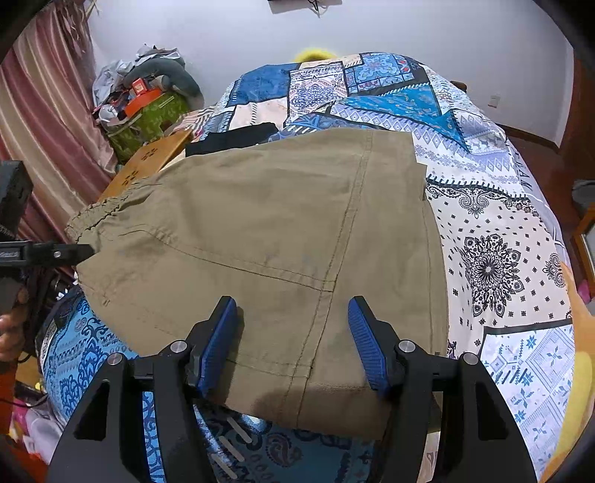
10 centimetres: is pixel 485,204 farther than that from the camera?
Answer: yes
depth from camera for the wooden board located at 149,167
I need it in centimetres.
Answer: 62.7 centimetres
